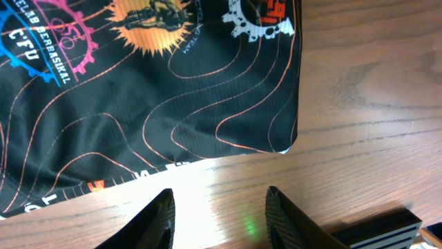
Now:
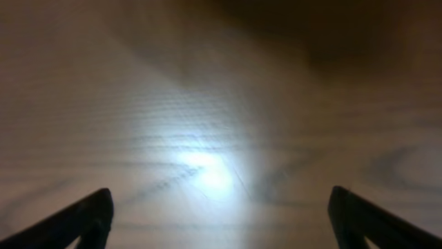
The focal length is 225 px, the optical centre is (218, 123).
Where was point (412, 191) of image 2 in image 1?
[368, 103]
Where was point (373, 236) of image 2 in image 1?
on the gripper
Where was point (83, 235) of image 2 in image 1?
on the gripper
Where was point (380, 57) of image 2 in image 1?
out of view
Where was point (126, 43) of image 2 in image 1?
out of view
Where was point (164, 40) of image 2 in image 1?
out of view
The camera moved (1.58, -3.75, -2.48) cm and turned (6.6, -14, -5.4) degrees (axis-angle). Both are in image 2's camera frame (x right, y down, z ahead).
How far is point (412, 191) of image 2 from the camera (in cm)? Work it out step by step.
Same point in image 1: (368, 103)
Lens distortion: small
With the camera's turn undone = (368, 103) rotated by (-6.6, 14, 5.4) degrees = (465, 148)
Disparity in x = 465 − 412 = 53 px
Pixels from centre = 465 − 218 = 247 px
Depth = (focal length × move right − pixels from centre × move ahead) / disparity = (225 × 1.58 − 247 × (-2.48)) / 53 = (355.5 − (-612.56)) / 53 = 968.06 / 53 = 18.3 cm
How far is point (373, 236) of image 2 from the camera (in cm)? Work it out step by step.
Same point in image 1: it moves with the camera, so can't triangulate
Estimated depth ≈ 6.6 cm
